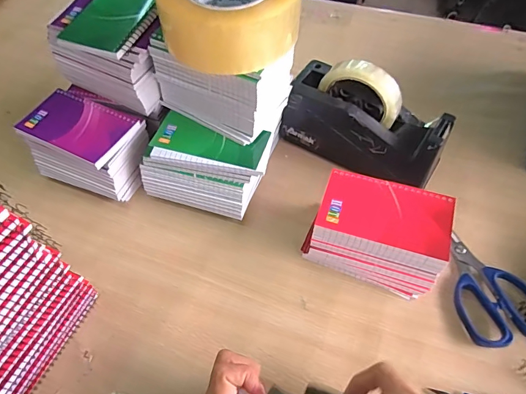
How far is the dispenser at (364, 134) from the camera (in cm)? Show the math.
Edges: (288, 97), (439, 158)
Physical size ~ 20.5 cm
Apparent size = sqrt((439 - 288)**2 + (158 - 97)**2) = 163 px
Focal length ~ 400 px
Distance from the camera = focal length * physical size / apparent size = 400 * 20.5 / 163 = 50.3 cm
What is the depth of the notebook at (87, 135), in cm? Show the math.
Edges: (14, 129), (144, 125)
Physical size ~ 15.7 cm
Apparent size = sqrt((144 - 14)**2 + (129 - 125)**2) = 130 px
Distance from the camera = focal length * physical size / apparent size = 400 * 15.7 / 130 = 48.3 cm
